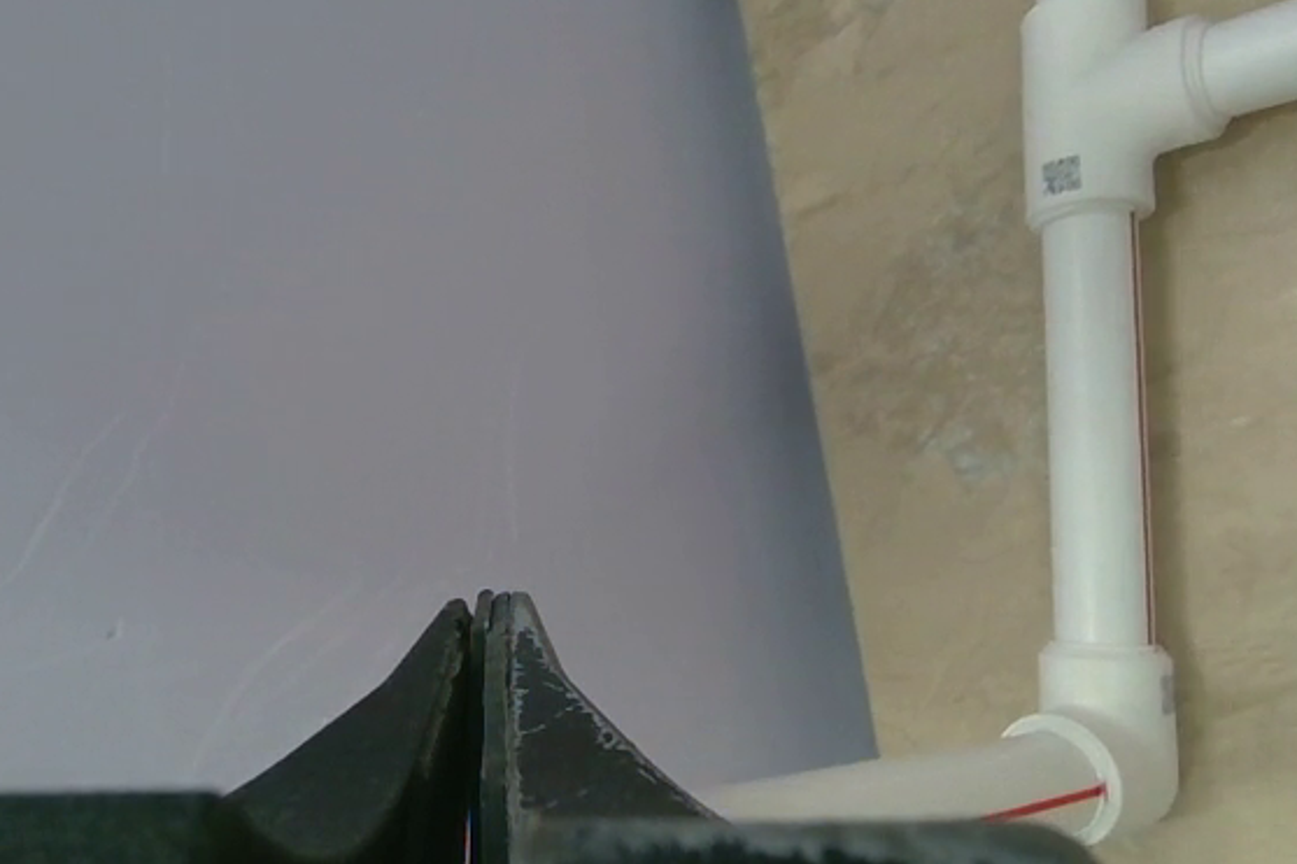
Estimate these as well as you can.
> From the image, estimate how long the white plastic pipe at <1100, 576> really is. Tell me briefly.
12.3 centimeters, roughly.
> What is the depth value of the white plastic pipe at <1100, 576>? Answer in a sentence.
Its depth is about 27.8 centimeters.
